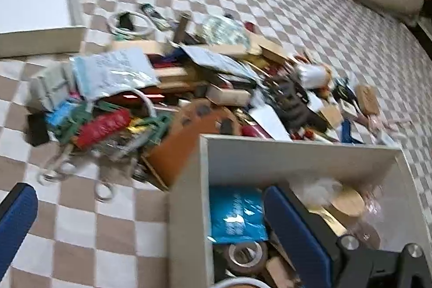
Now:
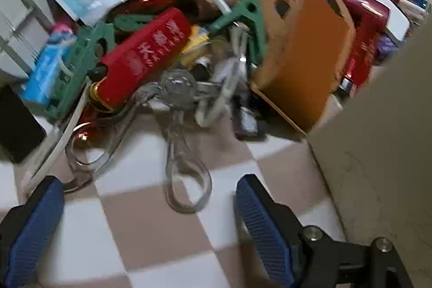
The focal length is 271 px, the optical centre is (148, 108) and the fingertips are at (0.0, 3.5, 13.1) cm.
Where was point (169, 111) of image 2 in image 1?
[101, 156]
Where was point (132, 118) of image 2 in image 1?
[87, 155]
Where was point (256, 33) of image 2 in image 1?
[157, 132]
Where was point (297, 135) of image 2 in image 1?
[161, 187]
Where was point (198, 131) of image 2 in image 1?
[115, 166]
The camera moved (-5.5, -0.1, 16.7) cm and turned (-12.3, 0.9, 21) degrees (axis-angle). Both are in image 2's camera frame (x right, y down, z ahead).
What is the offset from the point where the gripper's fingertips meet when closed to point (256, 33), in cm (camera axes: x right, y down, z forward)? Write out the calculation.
Same point in image 1: (157, 132)
Lens distortion: too large to triangulate
Depth ≈ 13.7 cm
Right of the camera ≈ 5.9 cm
Down from the camera ≈ -4.1 cm
From the fingertips = (right, down, depth) − fingertips = (5.9, -4.1, 13.7) − (0.0, 3.5, 13.1) = (5.9, -7.6, 0.6) cm
Between the fingers? no
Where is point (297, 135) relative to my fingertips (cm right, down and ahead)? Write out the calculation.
Same point in image 1: (161, 187)
Lens distortion: too large to triangulate
Depth ≈ 13.9 cm
Right of the camera ≈ 8.5 cm
Down from the camera ≈ 1.6 cm
From the fingertips = (right, down, depth) − fingertips = (8.5, 1.6, 13.9) − (0.0, 3.5, 13.1) = (8.5, -1.9, 0.8) cm
Between the fingers? no
